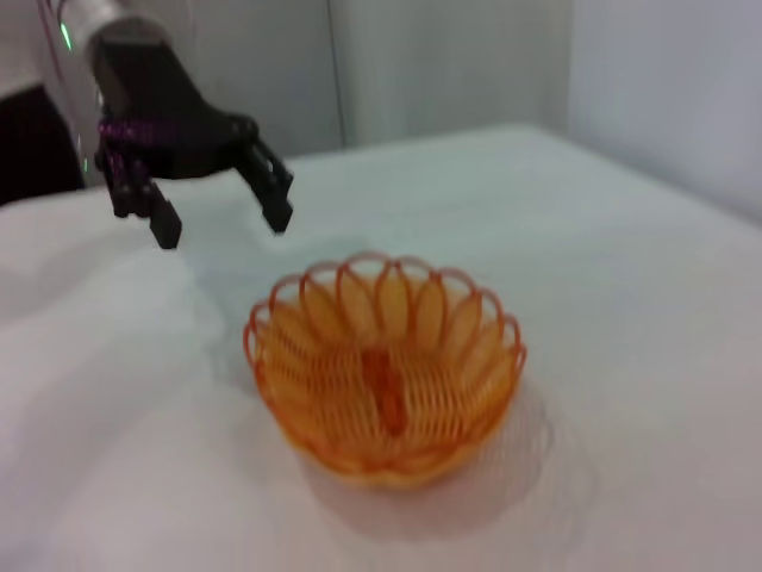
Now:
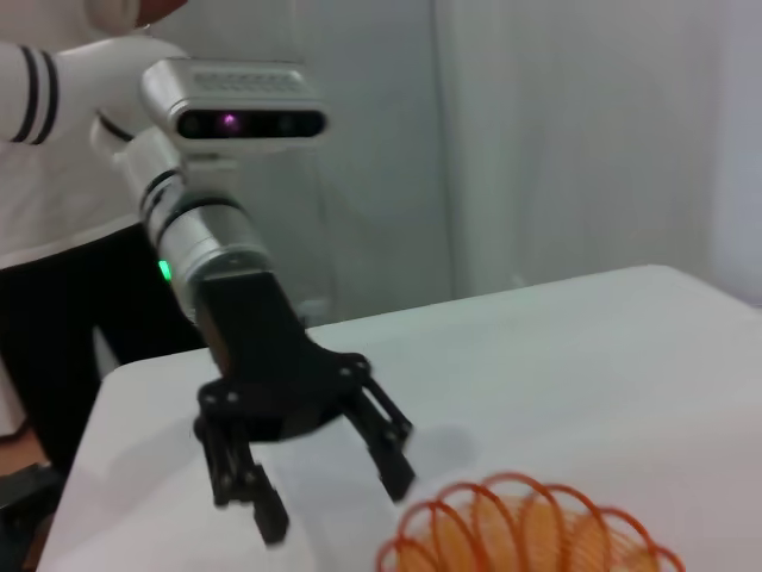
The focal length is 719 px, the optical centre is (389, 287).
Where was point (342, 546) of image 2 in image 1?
[224, 329]
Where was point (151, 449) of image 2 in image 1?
[39, 269]
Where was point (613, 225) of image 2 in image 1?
[489, 100]
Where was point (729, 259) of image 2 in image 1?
[578, 115]
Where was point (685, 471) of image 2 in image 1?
[517, 268]
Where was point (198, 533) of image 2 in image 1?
[90, 326]
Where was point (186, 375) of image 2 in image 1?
[70, 212]
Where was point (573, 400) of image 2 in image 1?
[432, 224]
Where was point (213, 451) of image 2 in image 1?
moved
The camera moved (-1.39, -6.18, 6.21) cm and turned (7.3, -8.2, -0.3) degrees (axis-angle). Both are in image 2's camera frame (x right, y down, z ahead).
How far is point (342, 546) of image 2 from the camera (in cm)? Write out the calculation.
In image 1: (224, 329)
Lens distortion: small
With the camera's turn undone = (224, 329) rotated by (-7.3, 8.2, 0.3) degrees = (328, 420)
Shift in y = 420 - 546 = -126 px
Pixels from centre = 420 - 287 = 133 px
Depth = (focal length * move down - pixels from centre * move ahead) / shift = (719 * (-6.18) - 133 * 6.21) / (-126) = (-4443.42 - 825.93) / (-126) = -5269.35 / (-126) = 41.8 cm
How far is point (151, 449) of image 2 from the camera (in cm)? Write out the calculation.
In image 1: (39, 269)
Lens distortion: small
With the camera's turn undone = (39, 269) rotated by (-7.3, 8.2, 0.3) degrees = (157, 358)
Shift in y = 358 - 449 = -91 px
Pixels from centre = 358 - 287 = 71 px
Depth = (focal length * move down - pixels from centre * move ahead) / shift = (719 * (-6.18) - 71 * 6.21) / (-91) = (-4443.42 - 440.91) / (-91) = -4884.33 / (-91) = 53.7 cm
